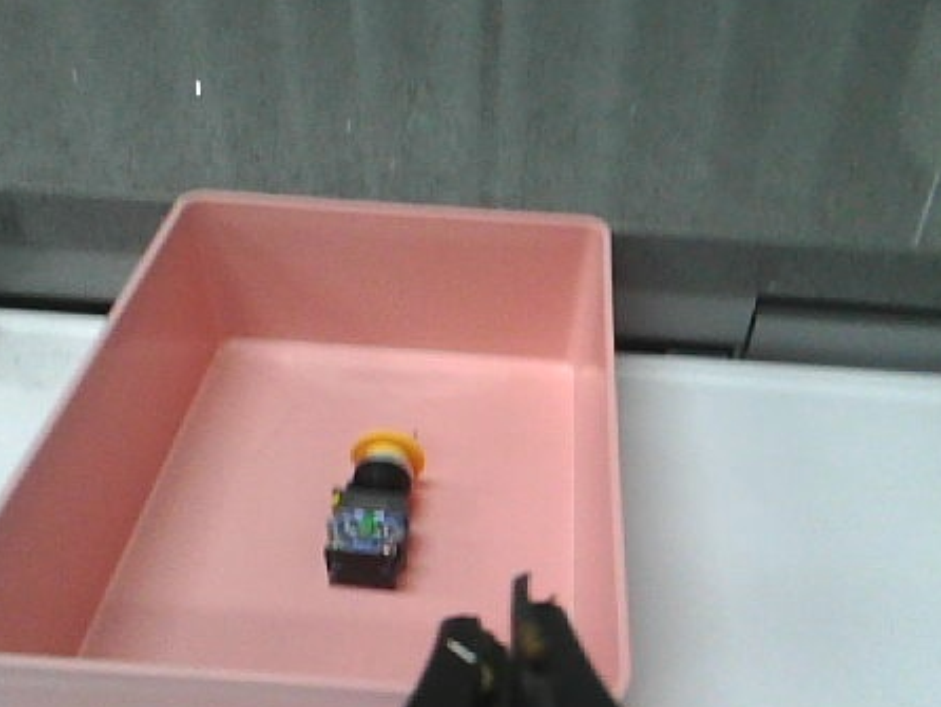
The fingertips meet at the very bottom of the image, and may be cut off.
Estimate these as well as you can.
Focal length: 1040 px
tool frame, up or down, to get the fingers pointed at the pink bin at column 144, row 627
Down.
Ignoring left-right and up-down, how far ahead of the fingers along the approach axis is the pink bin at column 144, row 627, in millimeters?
314 mm.
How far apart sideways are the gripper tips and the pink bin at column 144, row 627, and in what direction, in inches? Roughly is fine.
6 in left.
